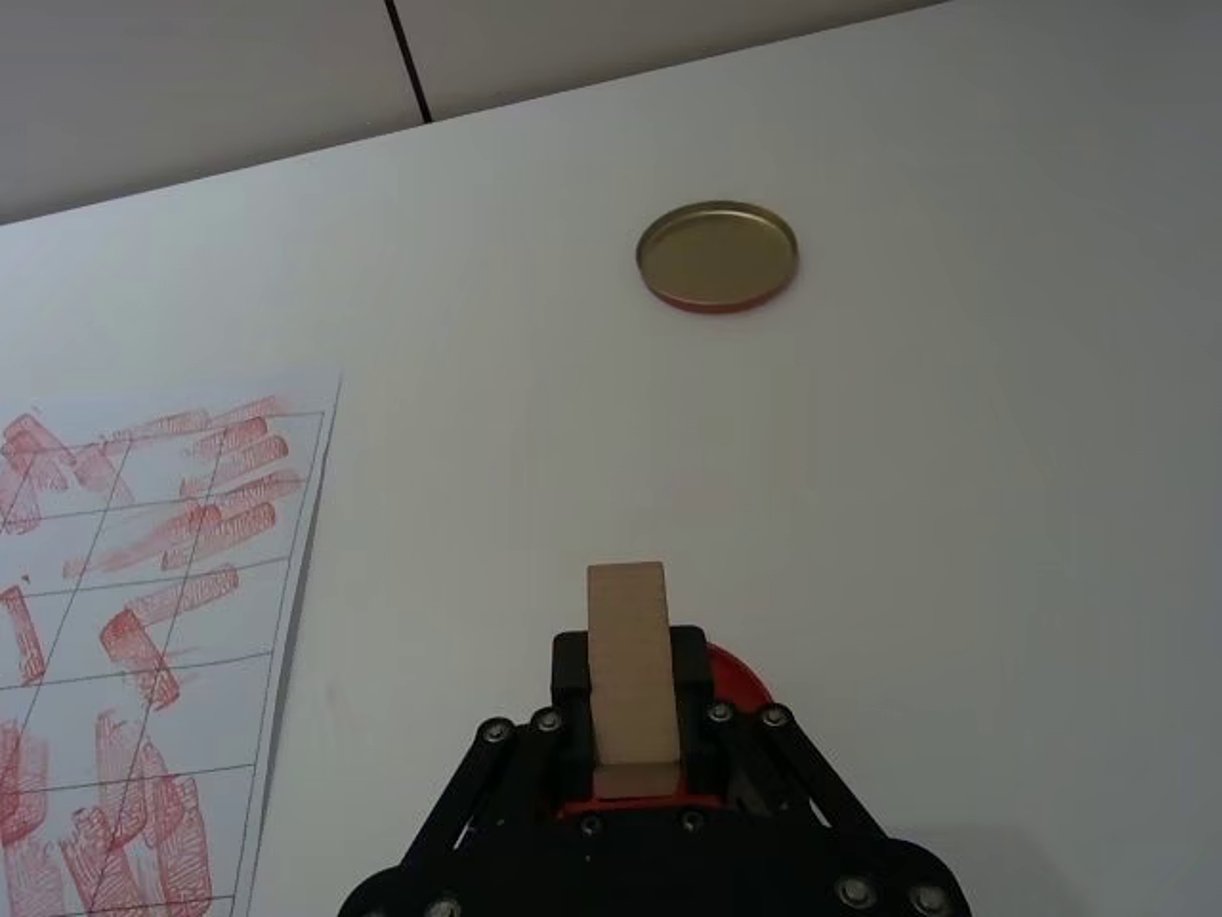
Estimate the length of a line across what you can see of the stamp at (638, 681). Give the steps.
Physical size ≈ 1.7 cm
Opposite edges: (590, 683), (672, 680)
Size in the image = √((672 − 590)² + (683 − 680)²) = 82 px
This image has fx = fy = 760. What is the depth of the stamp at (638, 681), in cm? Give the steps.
Depth = focal length × physical size ÷ size in the image = 760 × 1.7 ÷ 82 = 15.8 cm
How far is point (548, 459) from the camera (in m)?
0.26
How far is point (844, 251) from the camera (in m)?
0.31
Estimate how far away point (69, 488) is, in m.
0.28
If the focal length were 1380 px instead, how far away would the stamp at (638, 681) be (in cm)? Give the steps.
Depth = focal length × physical size ÷ size in the image = 1380 × 1.7 ÷ 82 = 28.6 cm
